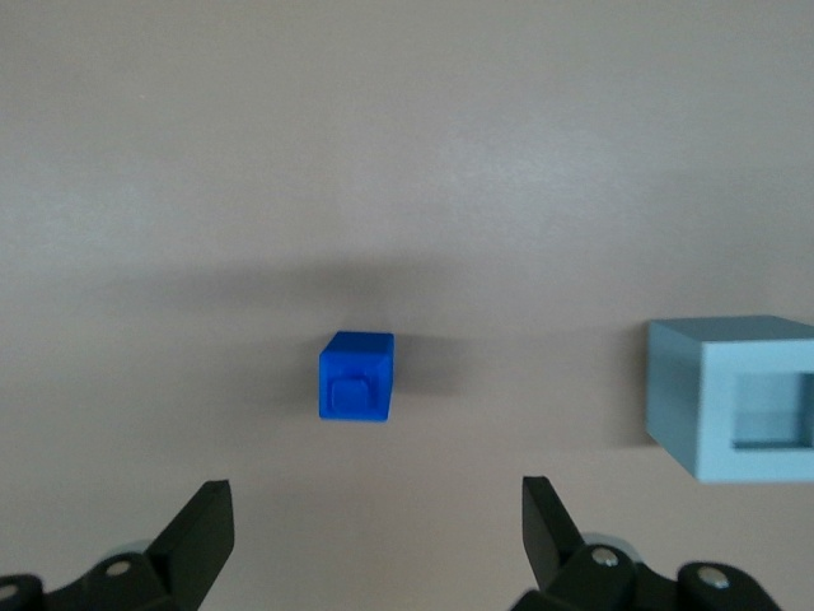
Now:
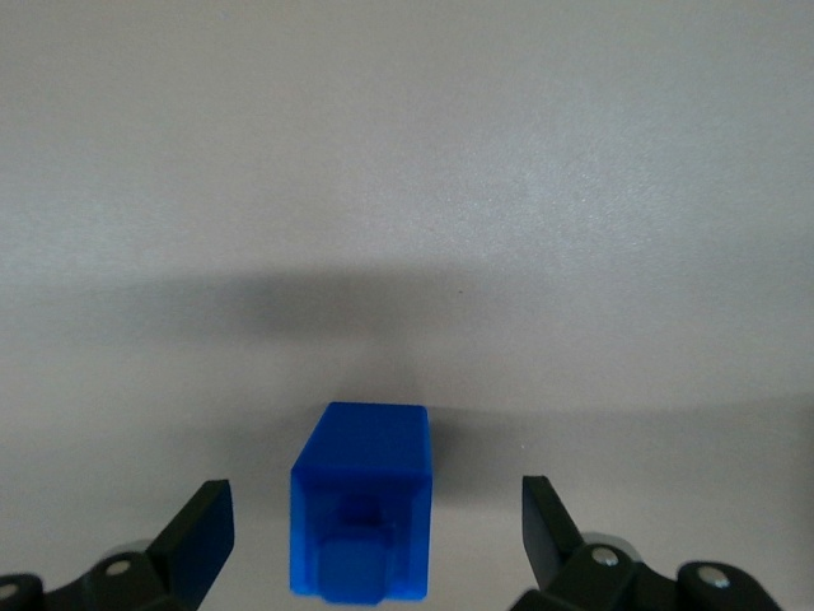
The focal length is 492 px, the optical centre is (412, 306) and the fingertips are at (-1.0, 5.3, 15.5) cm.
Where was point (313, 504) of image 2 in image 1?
[331, 370]
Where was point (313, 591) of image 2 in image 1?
[331, 414]
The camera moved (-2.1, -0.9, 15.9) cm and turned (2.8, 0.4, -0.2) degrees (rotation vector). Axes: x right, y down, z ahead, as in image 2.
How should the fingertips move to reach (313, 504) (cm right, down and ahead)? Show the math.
In image 1: (331, 370)
Lens distortion: small
Without the rotation = (331, 370) rotated by (-2.8, -0.4, 0.2) degrees = (327, 394)
Shift in y = 394 - 504 = -110 px
Pixels from centre = 394 - 306 = 88 px
Depth = (focal length · move down - pixels from centre · move ahead) / shift = (492 · (-0.9) - 88 · 15.9) / (-110) = (-442.8 - 1399.2) / (-110) = -1842 / (-110) = 16.7 cm
Right of the camera = (x - centre x) · depth / focal length = (313 - 412) · 16.7 / 492 = -3.4 cm
Down from the camera = (y - centre y) · depth / focal length = (504 - 306) · 16.7 / 492 = 6.7 cm
Offset = (right, down, depth) - fingertips = (-3.4, 6.7, 16.7) - (-1.0, 5.3, 15.5) = (-2.4, 1.4, 1.2) cm
Between the fingers? maybe
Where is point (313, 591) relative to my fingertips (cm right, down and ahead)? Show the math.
In image 1: (331, 414)
Lens distortion: small
Without the rotation = (331, 414) rotated by (-2.8, -0.4, 0.2) degrees = (326, 439)
Shift in y = 439 - 591 = -152 px
Pixels from centre = 439 - 306 = 133 px
Depth = (focal length · move down - pixels from centre · move ahead) / shift = (492 · (-0.9) - 133 · 15.9) / (-152) = (-442.8 - 2114.7) / (-152) = -2557.5 / (-152) = 16.8 cm
Right of the camera = (x - centre x) · depth / focal length = (313 - 412) · 16.8 / 492 = -3.4 cm
Down from the camera = (y - centre y) · depth / focal length = (591 - 306) · 16.8 / 492 = 9.7 cm
Offset = (right, down, depth) - fingertips = (-3.4, 9.7, 16.8) - (-1.0, 5.3, 15.5) = (-2.4, 4.4, 1.3) cm
Between the fingers? no
